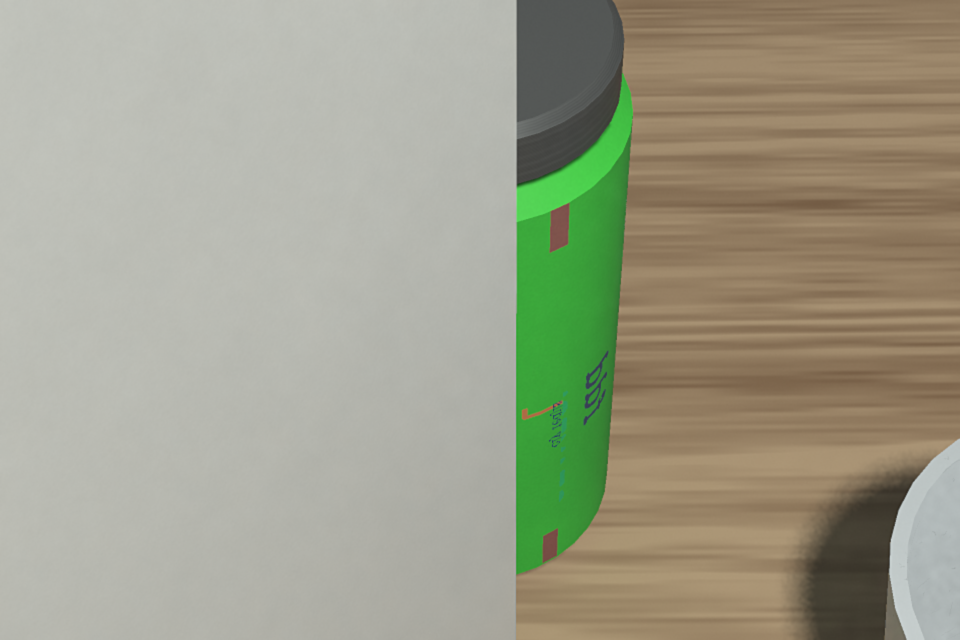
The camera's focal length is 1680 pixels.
Q: Range to pixel (205, 49) (cm)? Number only.
A: 18.4
Q: Which sits in front relative to the camera, pixel (572, 274) or pixel (820, 93)?
A: pixel (572, 274)
Q: Roughly how much farther back than pixel (564, 81) is pixel (658, 239) (cm)? Number only.
A: 17.5
Q: Give me the range from the camera to pixel (629, 264). Give it in cm. Number only.
A: 47.0
Q: What's the depth of pixel (142, 184) in this frame (cm)? Number only.
A: 18.7
Q: distance from pixel (142, 184) to pixel (629, 264) (cm)? Number only.
A: 29.4
